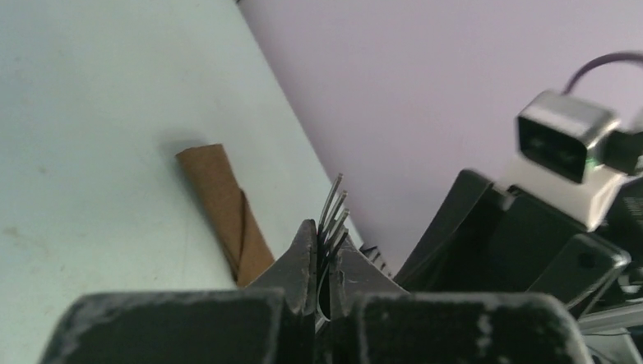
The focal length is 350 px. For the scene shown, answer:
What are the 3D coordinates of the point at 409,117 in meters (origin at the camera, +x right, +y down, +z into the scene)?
(0.197, -0.145, 0.788)

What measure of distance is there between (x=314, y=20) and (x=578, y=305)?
80.4cm

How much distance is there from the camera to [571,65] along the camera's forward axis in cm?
64.2

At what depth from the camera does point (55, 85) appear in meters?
0.416

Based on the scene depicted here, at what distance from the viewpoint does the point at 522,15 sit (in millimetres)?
657

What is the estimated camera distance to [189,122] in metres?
0.564

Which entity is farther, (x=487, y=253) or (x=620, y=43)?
(x=620, y=43)

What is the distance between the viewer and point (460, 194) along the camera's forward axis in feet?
0.728

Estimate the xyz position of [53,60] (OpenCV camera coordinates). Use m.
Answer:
(-0.320, -0.145, 0.427)

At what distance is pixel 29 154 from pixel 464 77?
2.353ft

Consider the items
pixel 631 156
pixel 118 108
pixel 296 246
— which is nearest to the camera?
pixel 296 246

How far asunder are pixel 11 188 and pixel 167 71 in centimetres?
29.9

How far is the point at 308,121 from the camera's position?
89.4 cm

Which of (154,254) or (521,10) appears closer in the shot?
(154,254)

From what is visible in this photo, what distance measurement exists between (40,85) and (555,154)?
0.502 m

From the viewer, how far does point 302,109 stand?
35.22 inches

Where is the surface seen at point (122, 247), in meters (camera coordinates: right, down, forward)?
(-0.221, 0.073, 0.397)

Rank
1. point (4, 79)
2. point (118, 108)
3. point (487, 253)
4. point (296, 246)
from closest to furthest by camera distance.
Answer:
point (296, 246) < point (487, 253) < point (4, 79) < point (118, 108)

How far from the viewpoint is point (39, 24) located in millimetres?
434

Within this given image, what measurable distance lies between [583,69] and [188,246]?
2.416ft

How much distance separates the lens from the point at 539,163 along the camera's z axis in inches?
7.94

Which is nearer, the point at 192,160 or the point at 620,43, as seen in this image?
the point at 192,160

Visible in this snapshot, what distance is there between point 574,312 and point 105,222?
429 mm
